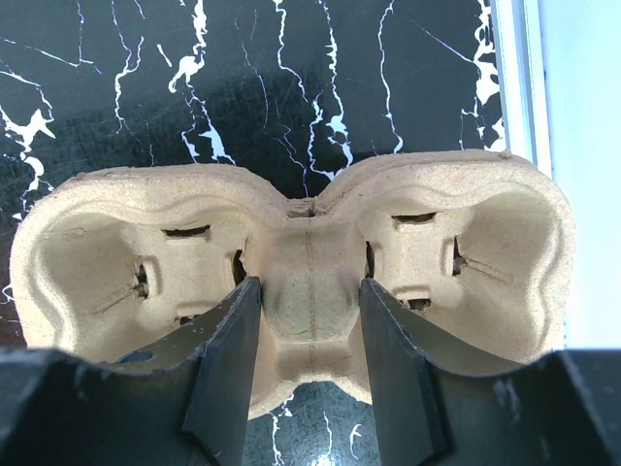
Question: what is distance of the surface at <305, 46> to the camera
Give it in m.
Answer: 0.195 metres.

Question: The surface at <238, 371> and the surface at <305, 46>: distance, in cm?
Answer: 16.4 centimetres.

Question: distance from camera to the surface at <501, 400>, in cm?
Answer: 4.5 centimetres.

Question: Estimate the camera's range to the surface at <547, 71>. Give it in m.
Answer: 0.252 metres.

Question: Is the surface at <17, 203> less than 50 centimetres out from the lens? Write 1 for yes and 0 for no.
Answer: 1

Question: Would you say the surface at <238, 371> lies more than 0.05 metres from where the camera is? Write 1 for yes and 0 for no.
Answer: 1

